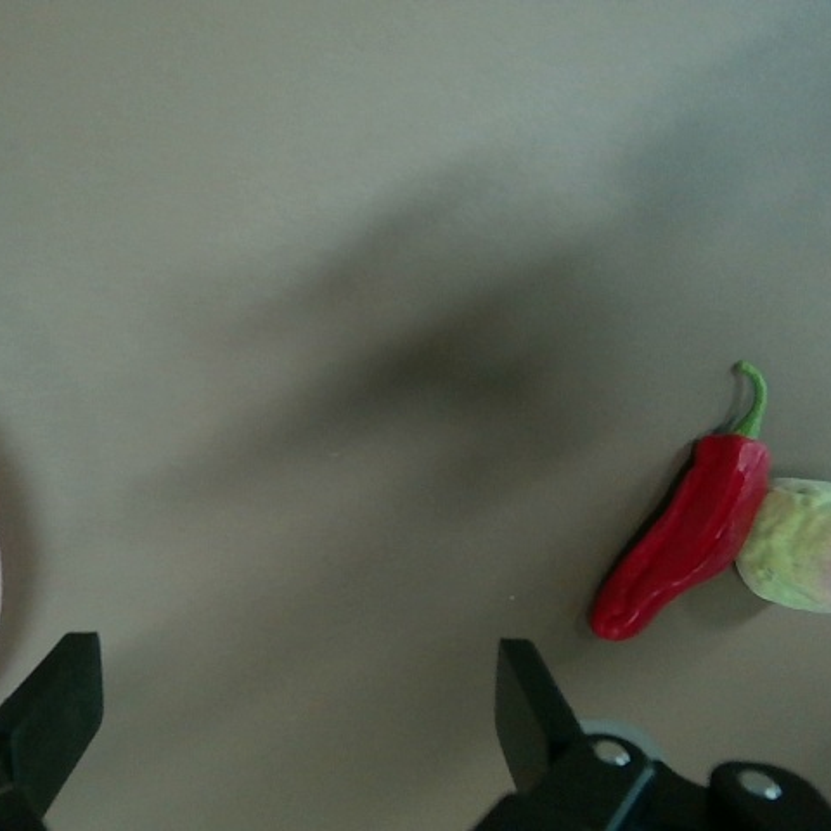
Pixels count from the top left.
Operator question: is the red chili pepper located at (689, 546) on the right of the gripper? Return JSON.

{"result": true}

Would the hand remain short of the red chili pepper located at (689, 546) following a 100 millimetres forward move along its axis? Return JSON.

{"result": true}

